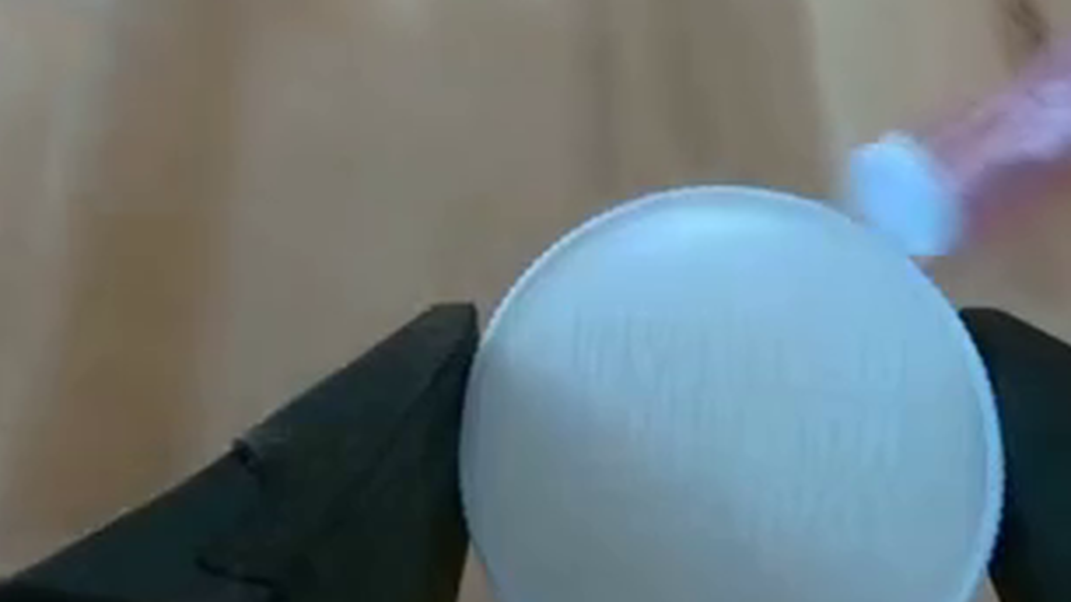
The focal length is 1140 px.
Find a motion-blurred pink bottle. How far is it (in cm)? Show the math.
Position in the image: (932, 180)
Edges: (979, 103), (1031, 199)
Apparent size = √((1031 - 979)² + (199 - 103)²) = 109 px
Physical size ≈ 2.4 cm
Distance = focal length · physical size / apparent size = 1140 · 2.4 / 109 = 25.1 cm
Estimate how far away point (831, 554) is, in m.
0.090
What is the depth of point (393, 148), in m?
0.258
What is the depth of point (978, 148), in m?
0.248
